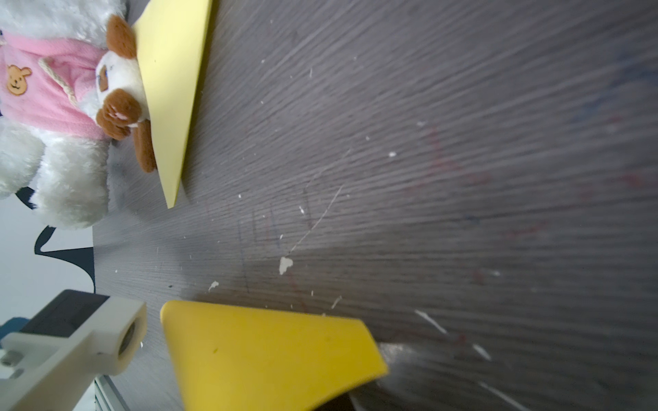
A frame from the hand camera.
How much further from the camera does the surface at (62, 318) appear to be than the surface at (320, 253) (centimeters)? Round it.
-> 3 cm
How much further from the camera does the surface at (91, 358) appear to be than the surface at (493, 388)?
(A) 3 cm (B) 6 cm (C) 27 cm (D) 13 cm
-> (B) 6 cm
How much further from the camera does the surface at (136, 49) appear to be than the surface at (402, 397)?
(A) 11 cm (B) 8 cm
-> (A) 11 cm
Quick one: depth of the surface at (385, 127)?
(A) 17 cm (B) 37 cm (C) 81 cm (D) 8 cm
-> (D) 8 cm
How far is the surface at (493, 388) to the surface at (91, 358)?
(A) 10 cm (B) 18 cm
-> (B) 18 cm
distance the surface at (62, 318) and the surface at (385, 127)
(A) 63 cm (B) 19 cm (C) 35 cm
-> (B) 19 cm
